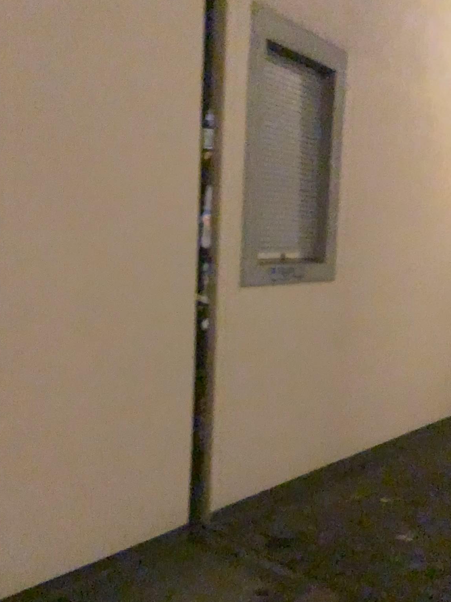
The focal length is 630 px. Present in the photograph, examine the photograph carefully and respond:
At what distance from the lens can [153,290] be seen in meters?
3.07

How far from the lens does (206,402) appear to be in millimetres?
3489

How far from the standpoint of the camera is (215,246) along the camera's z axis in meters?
3.40

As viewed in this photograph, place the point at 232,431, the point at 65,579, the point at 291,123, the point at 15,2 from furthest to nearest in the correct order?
the point at 291,123, the point at 232,431, the point at 65,579, the point at 15,2

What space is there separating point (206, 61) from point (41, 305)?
5.11ft

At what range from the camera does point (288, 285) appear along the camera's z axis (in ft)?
13.4

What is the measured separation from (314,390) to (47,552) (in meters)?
2.31

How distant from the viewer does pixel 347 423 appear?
4950 mm

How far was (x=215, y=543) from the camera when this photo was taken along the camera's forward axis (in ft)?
11.0

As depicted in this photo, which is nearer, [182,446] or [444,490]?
[182,446]

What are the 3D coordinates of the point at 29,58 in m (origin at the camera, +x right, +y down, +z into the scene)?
(-0.74, -0.92, 2.39)

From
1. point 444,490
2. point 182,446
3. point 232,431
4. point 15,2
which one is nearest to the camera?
point 15,2

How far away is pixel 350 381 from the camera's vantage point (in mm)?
4933

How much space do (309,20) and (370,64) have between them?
96 cm

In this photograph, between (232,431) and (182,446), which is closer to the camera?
(182,446)

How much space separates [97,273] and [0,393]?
0.66 metres

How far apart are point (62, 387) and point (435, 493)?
2.93 meters

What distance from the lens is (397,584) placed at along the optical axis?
9.90 ft

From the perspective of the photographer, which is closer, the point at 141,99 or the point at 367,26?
the point at 141,99

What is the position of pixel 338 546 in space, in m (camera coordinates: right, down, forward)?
(0.61, 1.33, 3.41)

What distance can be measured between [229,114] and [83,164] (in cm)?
108

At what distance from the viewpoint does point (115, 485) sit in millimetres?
2973

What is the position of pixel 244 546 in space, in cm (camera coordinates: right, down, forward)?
(10, 130, 334)
